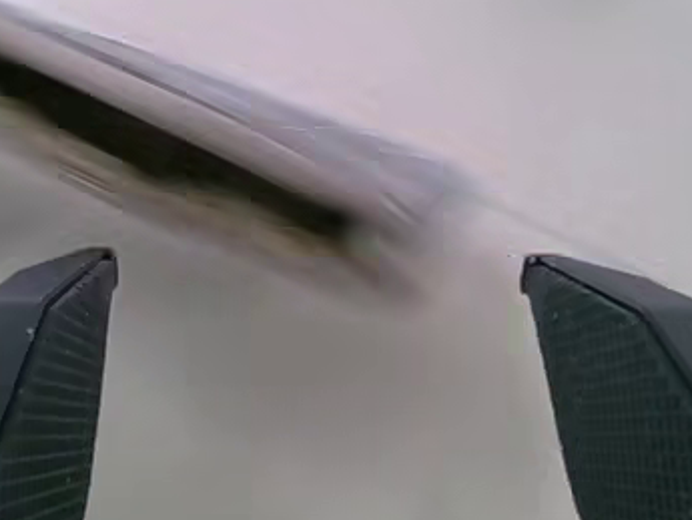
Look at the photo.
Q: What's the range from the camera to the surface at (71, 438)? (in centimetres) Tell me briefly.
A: I'd say 7.6 centimeters.
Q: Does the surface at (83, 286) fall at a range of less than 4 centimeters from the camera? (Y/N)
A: N
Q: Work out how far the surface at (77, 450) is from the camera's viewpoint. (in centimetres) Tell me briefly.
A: Maybe 7.9 centimeters.
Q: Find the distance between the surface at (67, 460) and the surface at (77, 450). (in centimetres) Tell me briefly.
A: Around 0.4 centimeters, point to point.
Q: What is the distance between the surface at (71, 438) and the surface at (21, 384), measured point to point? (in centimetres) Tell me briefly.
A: The distance is about 1.4 centimeters.
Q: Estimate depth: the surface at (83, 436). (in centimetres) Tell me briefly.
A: 8.1 centimeters.
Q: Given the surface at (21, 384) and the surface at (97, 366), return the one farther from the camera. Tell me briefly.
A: My answer is the surface at (97, 366).
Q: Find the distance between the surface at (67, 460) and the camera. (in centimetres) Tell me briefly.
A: Depth: 7.4 centimeters.
